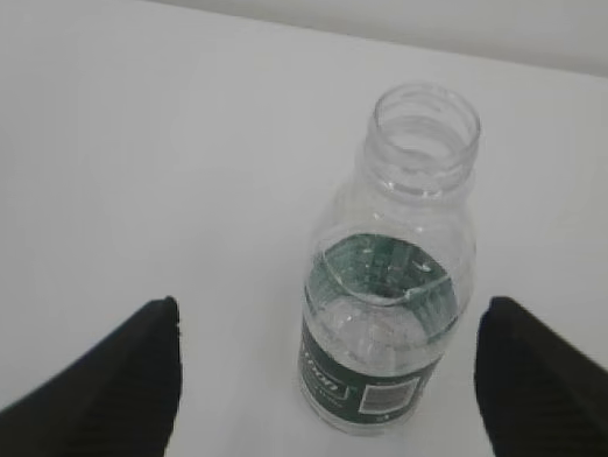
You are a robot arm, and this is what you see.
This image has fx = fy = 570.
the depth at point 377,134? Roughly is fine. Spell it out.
Fifteen centimetres.

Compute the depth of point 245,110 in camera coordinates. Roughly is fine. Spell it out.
Forty centimetres.

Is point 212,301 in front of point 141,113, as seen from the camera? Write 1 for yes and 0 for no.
1

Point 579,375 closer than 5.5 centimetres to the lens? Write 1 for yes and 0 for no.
0

